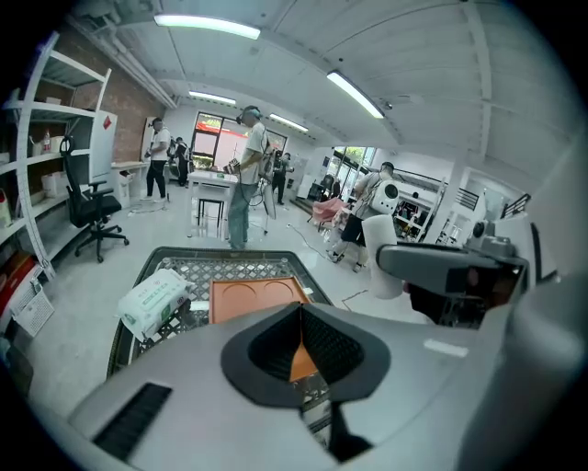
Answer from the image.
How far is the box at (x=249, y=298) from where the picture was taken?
30.9 cm
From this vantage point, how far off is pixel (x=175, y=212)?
199.0 cm
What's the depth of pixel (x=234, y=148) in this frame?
426.6 cm
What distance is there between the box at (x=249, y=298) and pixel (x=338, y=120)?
419.4 cm
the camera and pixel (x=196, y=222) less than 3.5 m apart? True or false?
true
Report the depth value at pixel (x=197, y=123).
332.8 cm
